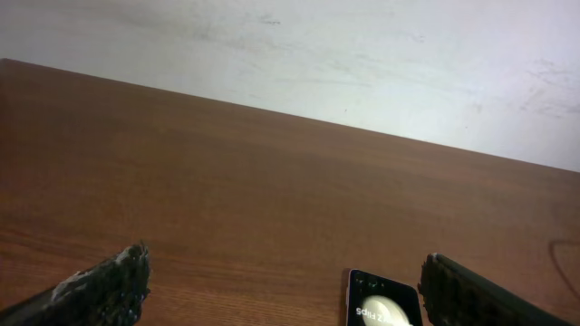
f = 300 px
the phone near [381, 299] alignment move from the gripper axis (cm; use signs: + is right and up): [+9.0, -17.3]
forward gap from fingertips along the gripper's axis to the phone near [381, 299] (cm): 12.8
